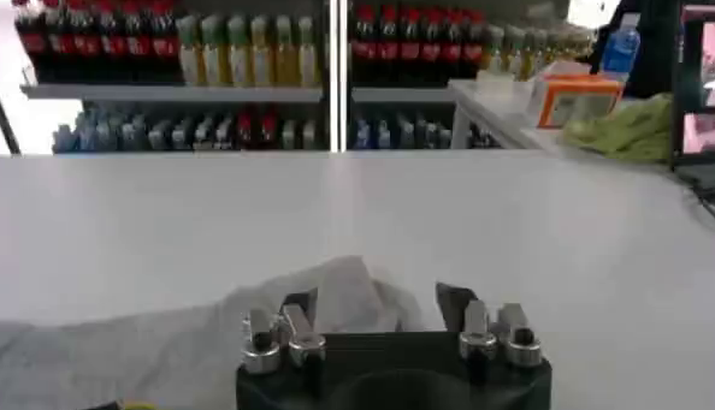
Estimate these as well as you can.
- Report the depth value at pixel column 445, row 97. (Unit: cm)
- about 133.4 centimeters
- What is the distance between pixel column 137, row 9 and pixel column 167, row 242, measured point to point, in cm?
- about 111.6 centimeters
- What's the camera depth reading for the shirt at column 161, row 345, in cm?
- about 27.6 centimeters
